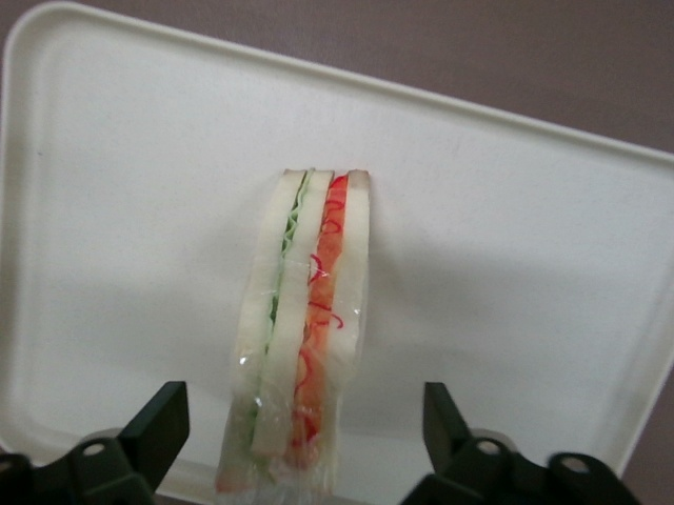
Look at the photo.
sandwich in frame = Yes
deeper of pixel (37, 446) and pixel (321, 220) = pixel (37, 446)
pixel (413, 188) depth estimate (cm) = 22.3
